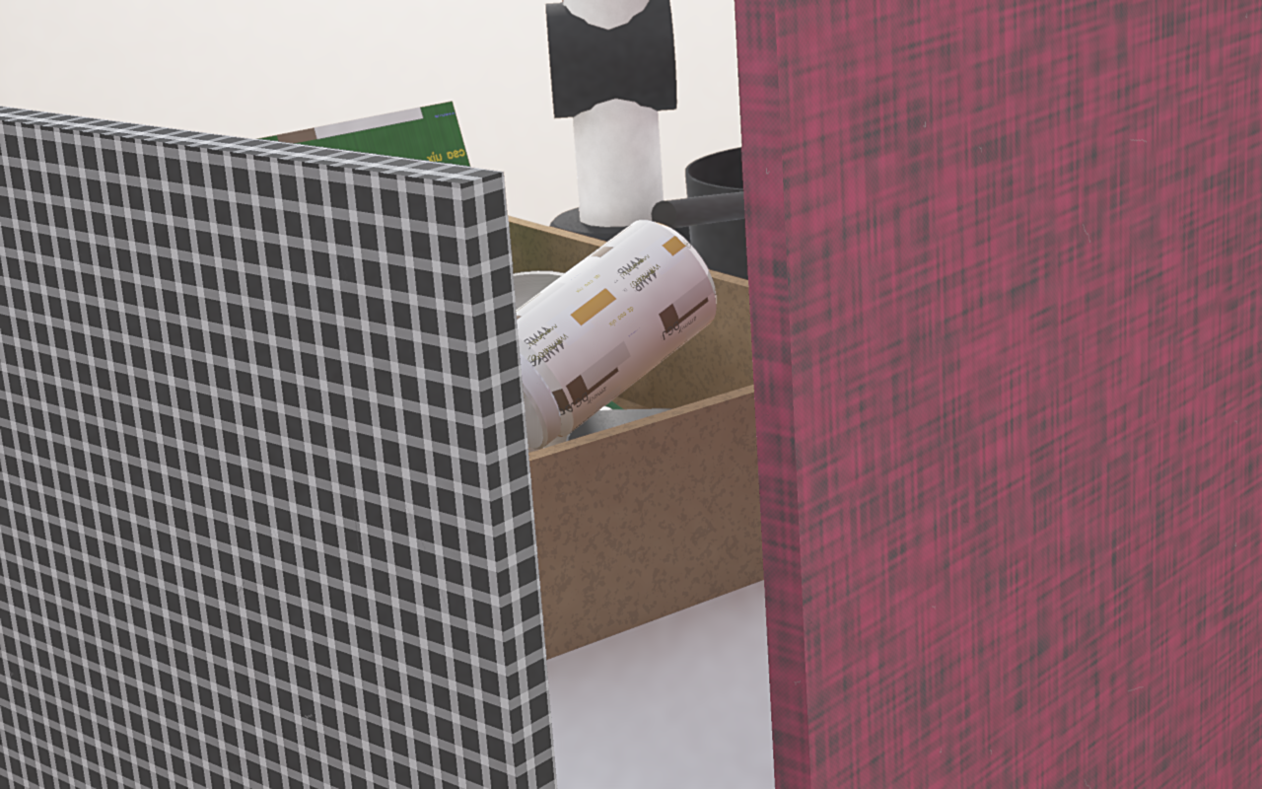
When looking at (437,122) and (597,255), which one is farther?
(437,122)

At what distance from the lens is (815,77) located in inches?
34.04

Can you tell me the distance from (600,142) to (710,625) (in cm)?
84.9

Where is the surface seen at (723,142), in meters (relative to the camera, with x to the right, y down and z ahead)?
(0.183, -0.500, 4.367)

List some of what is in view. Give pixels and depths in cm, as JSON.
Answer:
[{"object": "jar", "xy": [608, 325], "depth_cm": 132.5}]

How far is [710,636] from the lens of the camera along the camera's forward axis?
4.136 ft

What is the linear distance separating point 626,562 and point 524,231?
523 millimetres

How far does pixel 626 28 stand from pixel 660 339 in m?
0.720

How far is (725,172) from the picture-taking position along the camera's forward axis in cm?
197.1

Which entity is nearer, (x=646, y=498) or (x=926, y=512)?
(x=926, y=512)

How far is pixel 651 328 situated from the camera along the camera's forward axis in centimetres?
133.9

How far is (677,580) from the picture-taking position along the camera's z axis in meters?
1.291

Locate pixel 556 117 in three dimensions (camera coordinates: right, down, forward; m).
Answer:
(-0.069, -0.258, 2.051)

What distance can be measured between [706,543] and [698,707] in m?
0.147

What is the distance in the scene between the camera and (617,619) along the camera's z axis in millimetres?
1270

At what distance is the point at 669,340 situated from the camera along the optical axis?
1355mm

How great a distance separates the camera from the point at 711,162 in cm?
195.6

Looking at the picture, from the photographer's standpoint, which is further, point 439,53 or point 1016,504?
point 439,53
